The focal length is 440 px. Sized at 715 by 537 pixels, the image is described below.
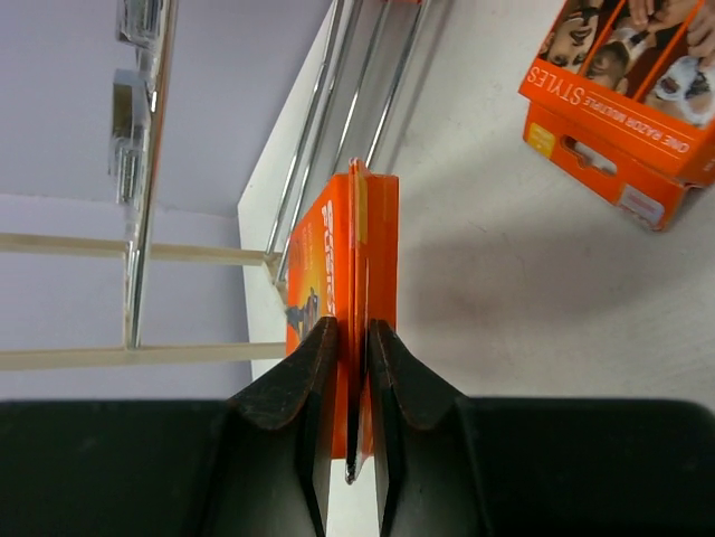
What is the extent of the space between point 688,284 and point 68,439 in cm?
21.5

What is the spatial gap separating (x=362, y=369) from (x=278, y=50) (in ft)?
1.80

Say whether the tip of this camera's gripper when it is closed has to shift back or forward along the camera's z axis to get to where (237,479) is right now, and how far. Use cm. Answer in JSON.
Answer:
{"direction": "back", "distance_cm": 10.4}

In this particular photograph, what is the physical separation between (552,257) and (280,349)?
277 mm

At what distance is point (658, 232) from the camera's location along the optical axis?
18.9 cm

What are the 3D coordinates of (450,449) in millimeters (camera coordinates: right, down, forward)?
(8, 15, 35)

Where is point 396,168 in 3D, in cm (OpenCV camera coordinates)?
(3.5, -8.3, 37.3)

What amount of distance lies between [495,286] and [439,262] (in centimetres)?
5.7

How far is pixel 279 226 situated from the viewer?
0.56 meters

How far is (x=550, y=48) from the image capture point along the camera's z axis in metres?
0.21

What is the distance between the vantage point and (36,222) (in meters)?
0.69

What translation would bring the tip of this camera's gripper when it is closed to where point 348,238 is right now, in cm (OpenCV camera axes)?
(0.1, -2.7, -1.5)

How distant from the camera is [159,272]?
74.4cm

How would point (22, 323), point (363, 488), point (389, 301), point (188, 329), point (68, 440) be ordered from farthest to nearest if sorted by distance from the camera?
1. point (188, 329)
2. point (22, 323)
3. point (363, 488)
4. point (389, 301)
5. point (68, 440)

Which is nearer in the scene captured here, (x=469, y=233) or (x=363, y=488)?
(x=469, y=233)

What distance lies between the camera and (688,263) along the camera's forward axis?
0.18m

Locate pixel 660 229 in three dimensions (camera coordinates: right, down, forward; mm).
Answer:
(131, -16, 186)

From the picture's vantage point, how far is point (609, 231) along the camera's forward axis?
208 mm

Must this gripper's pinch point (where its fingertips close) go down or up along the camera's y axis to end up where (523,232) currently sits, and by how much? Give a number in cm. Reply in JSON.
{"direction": "up", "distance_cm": 3.9}

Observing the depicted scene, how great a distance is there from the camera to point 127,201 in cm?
32.0

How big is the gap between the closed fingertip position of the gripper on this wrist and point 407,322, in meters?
0.20

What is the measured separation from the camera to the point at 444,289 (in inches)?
12.23

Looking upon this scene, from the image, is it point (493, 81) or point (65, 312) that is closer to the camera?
point (493, 81)

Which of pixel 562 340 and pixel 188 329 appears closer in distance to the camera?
pixel 562 340

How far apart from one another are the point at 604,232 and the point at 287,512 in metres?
0.20

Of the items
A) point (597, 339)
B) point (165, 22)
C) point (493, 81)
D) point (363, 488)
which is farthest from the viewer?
point (363, 488)

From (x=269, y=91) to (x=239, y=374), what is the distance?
0.44 meters
